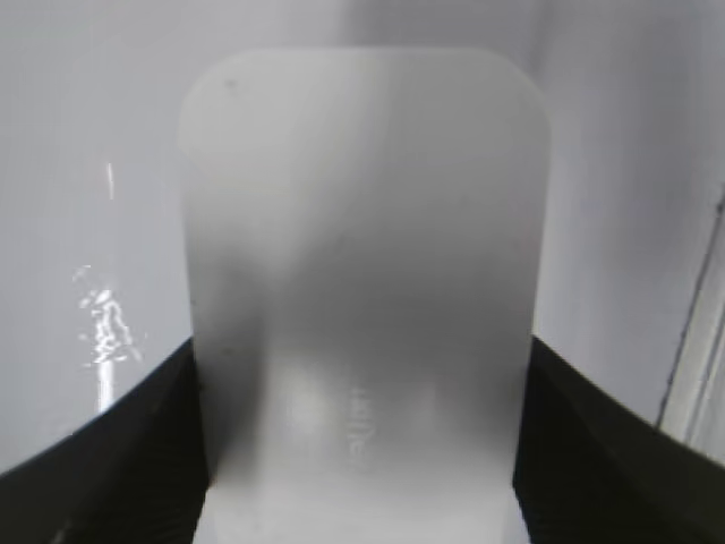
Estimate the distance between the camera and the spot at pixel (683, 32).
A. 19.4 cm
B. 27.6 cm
A
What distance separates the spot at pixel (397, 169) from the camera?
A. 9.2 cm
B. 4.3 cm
A
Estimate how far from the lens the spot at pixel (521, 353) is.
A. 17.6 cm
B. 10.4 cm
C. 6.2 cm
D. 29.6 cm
B
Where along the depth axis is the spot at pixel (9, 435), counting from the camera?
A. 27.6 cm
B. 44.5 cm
A
